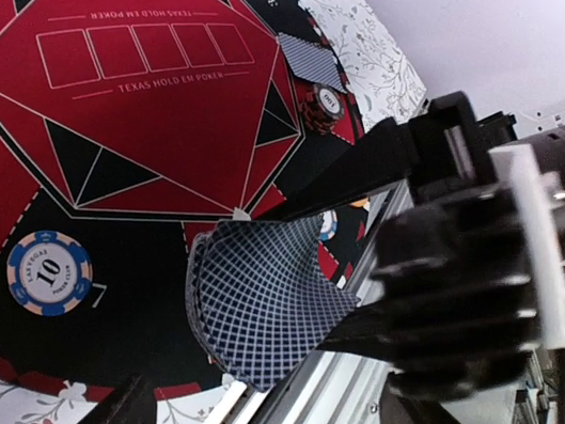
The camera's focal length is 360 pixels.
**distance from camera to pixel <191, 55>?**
26.3 cm

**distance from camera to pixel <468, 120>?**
11.2 cm

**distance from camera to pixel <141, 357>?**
17.6 cm

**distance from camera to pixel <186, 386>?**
18.7 cm

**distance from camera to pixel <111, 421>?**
6.5 cm

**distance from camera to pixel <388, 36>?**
58.8 cm

